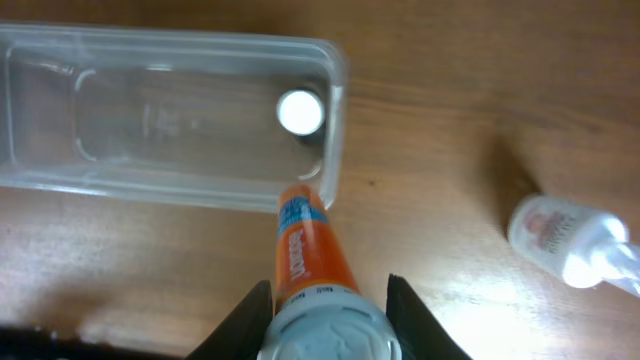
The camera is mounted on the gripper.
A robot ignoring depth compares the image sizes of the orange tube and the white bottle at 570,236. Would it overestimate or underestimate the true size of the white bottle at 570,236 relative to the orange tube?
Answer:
underestimate
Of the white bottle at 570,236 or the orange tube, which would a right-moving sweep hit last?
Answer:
the white bottle
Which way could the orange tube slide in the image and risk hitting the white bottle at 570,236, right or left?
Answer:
right
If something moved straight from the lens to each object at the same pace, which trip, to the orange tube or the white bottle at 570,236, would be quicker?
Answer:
the orange tube
